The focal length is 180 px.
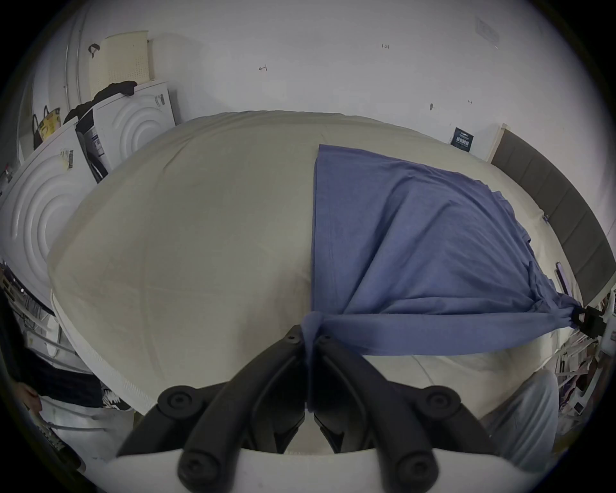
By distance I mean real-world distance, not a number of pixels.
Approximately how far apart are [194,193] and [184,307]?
0.22 m

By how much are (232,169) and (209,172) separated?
54 mm

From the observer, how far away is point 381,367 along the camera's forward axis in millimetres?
129

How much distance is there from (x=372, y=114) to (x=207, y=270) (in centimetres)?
111.5

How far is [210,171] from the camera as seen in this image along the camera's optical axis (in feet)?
1.07

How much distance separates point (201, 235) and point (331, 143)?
0.39 m

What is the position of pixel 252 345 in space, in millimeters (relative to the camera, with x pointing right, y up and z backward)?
(-49, -87, -141)

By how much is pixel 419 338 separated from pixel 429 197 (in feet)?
0.80

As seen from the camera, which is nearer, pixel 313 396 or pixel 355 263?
pixel 313 396

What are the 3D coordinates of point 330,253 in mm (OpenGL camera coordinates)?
(25, -7, -203)

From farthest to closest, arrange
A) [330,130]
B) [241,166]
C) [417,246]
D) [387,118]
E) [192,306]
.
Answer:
[387,118] → [330,130] → [241,166] → [417,246] → [192,306]

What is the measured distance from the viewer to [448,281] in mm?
166

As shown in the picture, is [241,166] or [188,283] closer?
[188,283]

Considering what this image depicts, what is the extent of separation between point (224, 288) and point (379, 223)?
0.20 metres

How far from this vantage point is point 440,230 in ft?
0.70

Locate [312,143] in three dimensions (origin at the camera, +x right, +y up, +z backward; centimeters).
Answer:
(1.1, 26.7, -42.1)

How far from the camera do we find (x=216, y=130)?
1.733 ft

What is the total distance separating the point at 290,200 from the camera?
0.27 m

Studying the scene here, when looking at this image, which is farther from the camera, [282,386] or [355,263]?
[355,263]

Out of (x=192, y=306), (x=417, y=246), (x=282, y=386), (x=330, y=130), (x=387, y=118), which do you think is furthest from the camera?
(x=387, y=118)

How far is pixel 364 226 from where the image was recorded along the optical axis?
0.746ft

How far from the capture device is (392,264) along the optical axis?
176mm

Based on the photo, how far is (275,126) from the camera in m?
0.53
